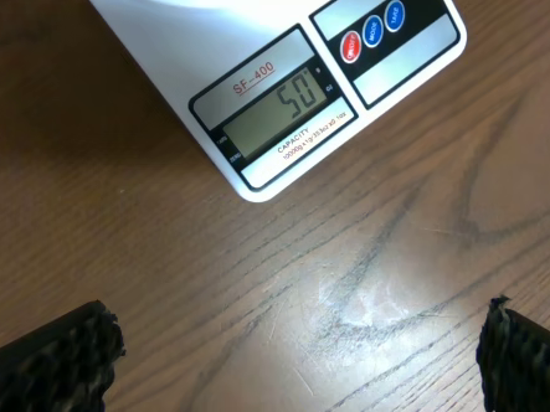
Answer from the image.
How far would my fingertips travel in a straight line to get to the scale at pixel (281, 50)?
143 millimeters
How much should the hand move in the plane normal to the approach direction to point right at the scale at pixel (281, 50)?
left 10 millimeters; up 47 millimeters
